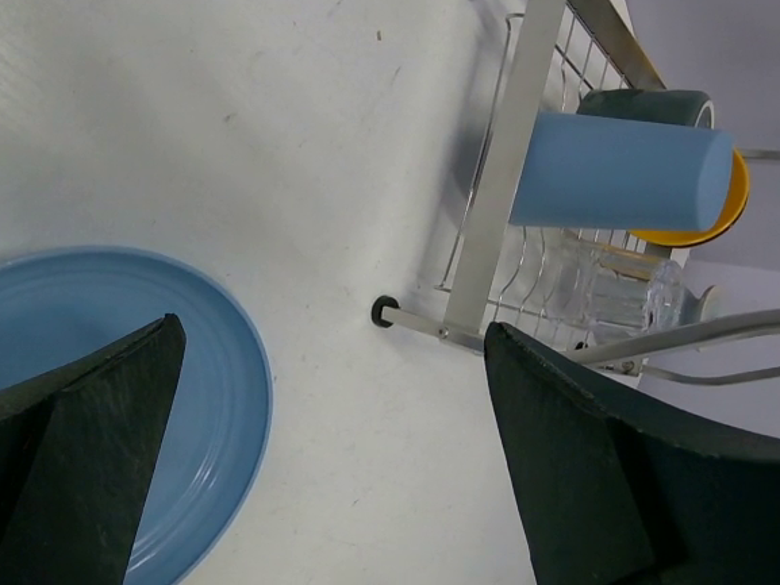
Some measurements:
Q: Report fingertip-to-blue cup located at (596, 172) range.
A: 25.2 centimetres
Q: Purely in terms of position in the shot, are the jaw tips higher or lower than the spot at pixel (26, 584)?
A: higher
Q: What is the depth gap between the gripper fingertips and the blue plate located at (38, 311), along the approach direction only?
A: 5.1 centimetres
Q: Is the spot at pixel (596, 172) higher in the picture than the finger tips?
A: yes
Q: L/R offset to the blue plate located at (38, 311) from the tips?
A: left 13.6 centimetres
